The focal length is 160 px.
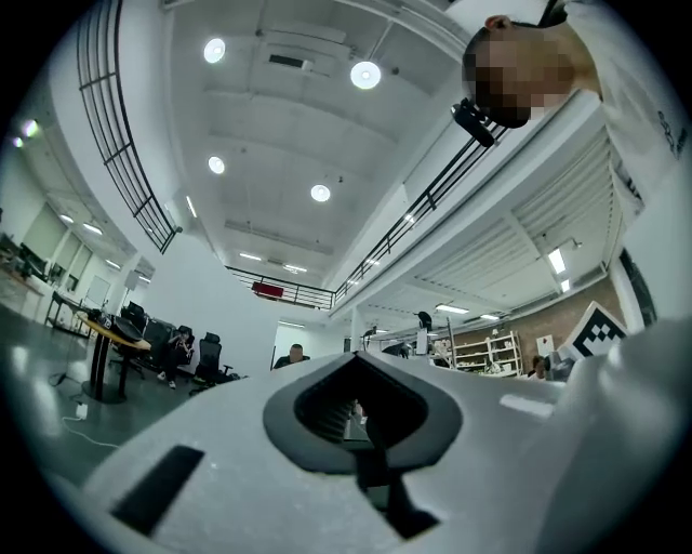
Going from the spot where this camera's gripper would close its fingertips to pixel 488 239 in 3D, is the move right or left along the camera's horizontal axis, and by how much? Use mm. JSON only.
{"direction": "right", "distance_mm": 1986}

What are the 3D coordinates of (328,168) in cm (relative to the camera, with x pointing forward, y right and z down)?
(416.7, -63.5, -302.3)

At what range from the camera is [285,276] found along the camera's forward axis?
29.142 feet

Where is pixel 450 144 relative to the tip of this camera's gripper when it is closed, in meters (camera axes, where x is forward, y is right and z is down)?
(2.125, 1.810, -2.422)

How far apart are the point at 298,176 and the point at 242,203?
2.57 meters

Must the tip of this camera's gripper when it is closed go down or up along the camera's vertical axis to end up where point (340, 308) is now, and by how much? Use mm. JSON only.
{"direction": "down", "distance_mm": 984}

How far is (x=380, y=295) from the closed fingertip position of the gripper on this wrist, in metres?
3.21

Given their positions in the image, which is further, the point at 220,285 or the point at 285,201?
the point at 285,201

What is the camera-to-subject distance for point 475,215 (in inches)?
55.56

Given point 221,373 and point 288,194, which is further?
point 288,194

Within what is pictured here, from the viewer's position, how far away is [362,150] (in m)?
3.71

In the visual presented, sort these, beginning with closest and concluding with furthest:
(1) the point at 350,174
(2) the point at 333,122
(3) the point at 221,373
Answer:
(3) the point at 221,373 → (2) the point at 333,122 → (1) the point at 350,174

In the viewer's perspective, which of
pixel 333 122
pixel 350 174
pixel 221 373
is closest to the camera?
pixel 221 373

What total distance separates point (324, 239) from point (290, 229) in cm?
148.7

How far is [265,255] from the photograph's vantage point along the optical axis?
7745 mm

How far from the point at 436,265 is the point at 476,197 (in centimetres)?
138.5

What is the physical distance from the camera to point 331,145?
11.844 feet

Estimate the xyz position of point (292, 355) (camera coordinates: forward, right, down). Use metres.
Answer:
(2.014, -0.784, 1.101)

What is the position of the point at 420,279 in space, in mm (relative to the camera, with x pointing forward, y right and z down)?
(2954, 1315, 104)

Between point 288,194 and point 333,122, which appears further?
point 288,194

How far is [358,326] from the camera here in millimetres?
3557

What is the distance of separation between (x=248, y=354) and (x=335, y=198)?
504.0cm

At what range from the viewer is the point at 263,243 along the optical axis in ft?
22.97

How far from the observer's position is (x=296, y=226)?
6191 millimetres

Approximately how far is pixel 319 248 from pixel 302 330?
3635 millimetres

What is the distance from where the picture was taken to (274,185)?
4.62 m

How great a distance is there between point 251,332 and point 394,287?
3.35 m
